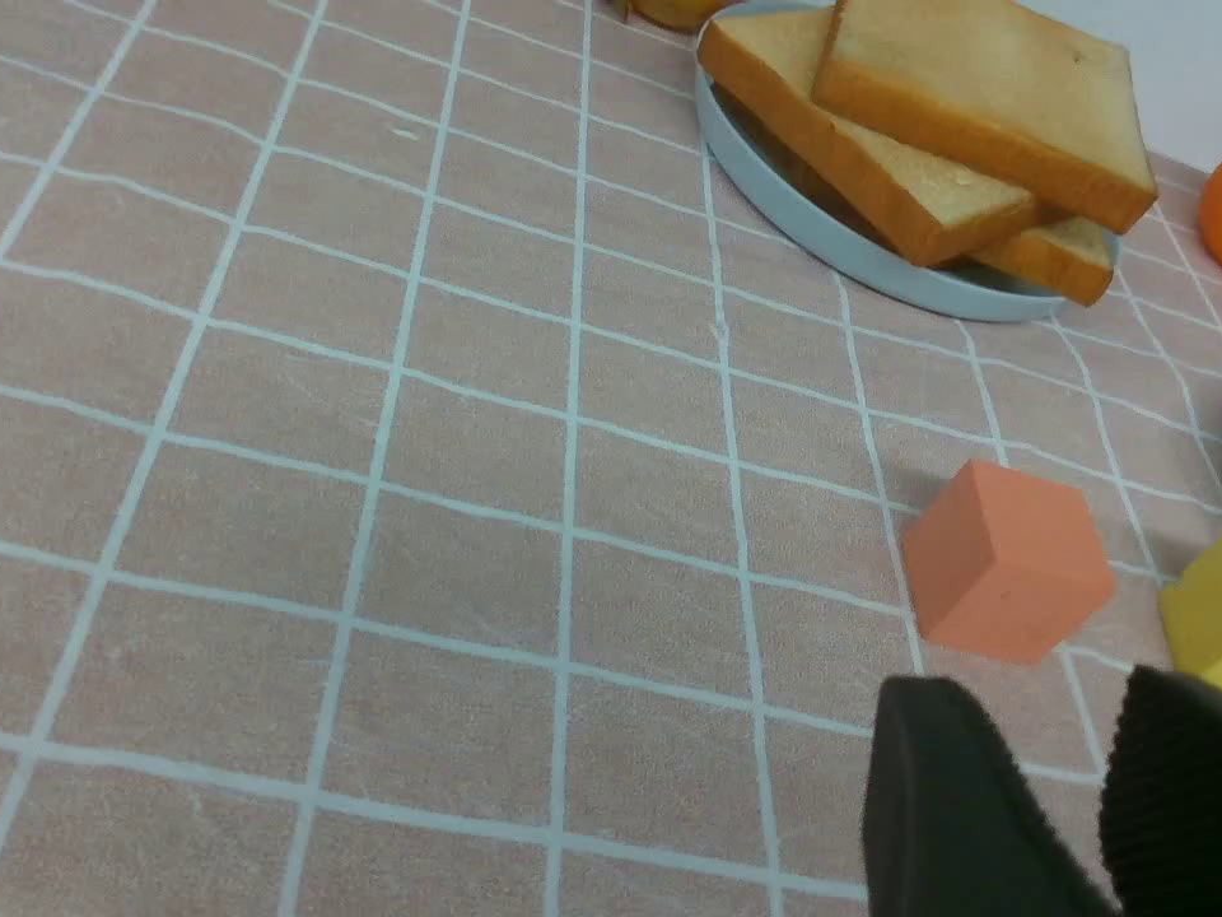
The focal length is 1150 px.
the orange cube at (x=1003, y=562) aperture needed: 6 cm
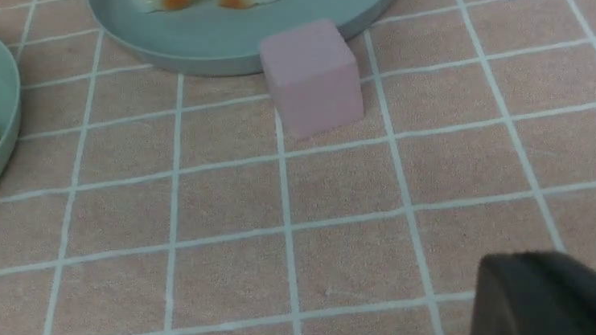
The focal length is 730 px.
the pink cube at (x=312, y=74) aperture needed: 4 cm
